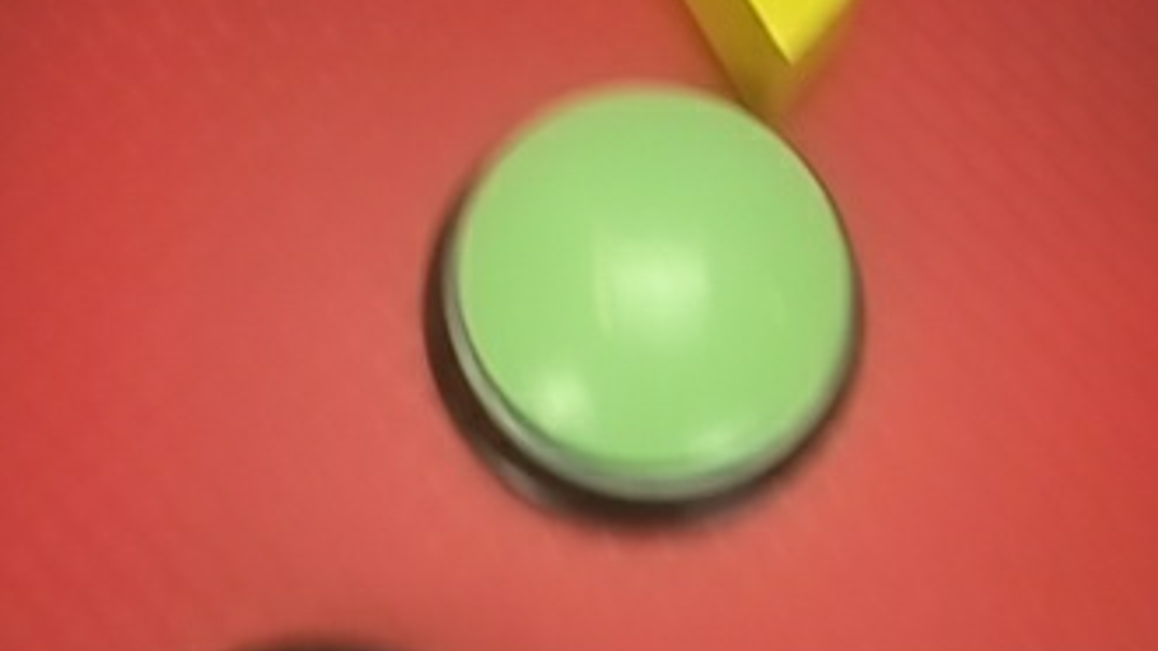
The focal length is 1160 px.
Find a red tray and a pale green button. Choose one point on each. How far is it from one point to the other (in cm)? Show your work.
Red tray: pixel (54, 418), depth: about 22.5 cm
Pale green button: pixel (652, 295), depth: about 21.4 cm
Gap across the image: about 12.2 cm
Depth gap = 22.5 - 21.4 = 1.1 cm
Distance = sqrt(gap across the image^2 + depth gap^2) = sqrt(12.2^2 + 1.1^2) = 12.2 cm
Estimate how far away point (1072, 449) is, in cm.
25.0
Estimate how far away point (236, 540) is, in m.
0.227
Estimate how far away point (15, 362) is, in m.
0.226
